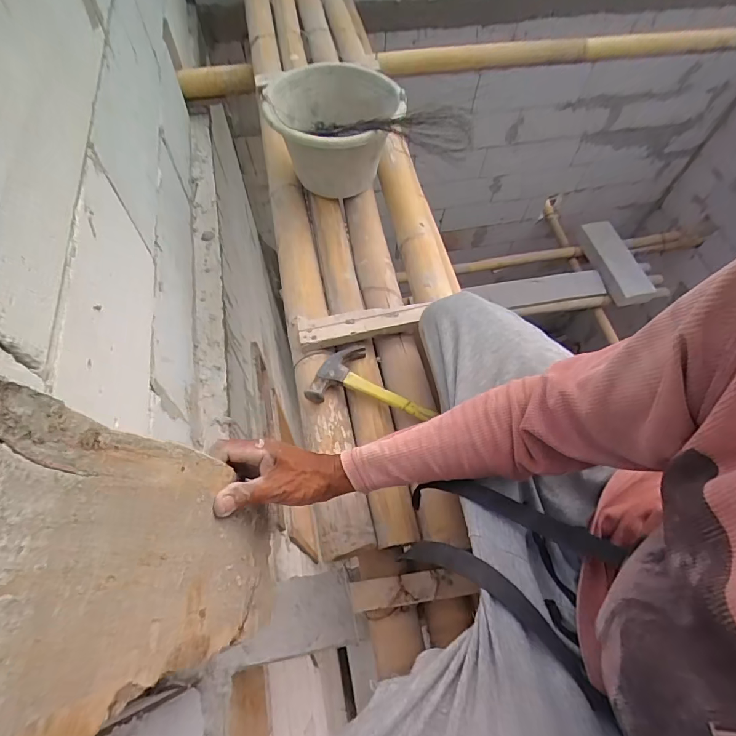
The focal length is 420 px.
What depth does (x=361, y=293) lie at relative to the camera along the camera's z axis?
2.450 ft

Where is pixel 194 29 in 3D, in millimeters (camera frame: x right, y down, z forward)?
(-574, -1117, 1387)

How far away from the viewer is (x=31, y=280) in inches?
14.21

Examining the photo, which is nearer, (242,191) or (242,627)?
(242,627)

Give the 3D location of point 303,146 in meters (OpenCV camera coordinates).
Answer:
(-0.108, -0.368, 0.697)

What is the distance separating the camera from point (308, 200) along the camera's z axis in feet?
2.78

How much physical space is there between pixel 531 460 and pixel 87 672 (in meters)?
0.36

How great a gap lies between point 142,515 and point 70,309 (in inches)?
10.15

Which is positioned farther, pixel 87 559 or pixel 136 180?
pixel 136 180

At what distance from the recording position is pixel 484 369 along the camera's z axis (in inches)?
20.32

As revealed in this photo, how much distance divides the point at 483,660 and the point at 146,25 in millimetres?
1215

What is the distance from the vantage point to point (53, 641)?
0.20m

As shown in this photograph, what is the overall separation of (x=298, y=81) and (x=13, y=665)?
90.6 cm

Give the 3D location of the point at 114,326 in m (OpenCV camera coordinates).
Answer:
(-0.300, -0.049, 0.498)

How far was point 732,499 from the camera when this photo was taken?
0.22 metres

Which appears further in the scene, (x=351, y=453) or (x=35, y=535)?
(x=351, y=453)

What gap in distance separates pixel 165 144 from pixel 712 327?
39.38 inches

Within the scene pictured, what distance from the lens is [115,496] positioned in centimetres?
24.5

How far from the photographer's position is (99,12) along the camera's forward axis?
634mm

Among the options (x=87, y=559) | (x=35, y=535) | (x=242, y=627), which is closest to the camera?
(x=35, y=535)

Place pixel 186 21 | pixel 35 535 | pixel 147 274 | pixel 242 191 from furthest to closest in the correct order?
1. pixel 242 191
2. pixel 186 21
3. pixel 147 274
4. pixel 35 535

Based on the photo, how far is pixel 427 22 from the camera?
1.67 m

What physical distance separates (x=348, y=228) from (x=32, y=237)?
54.7 cm
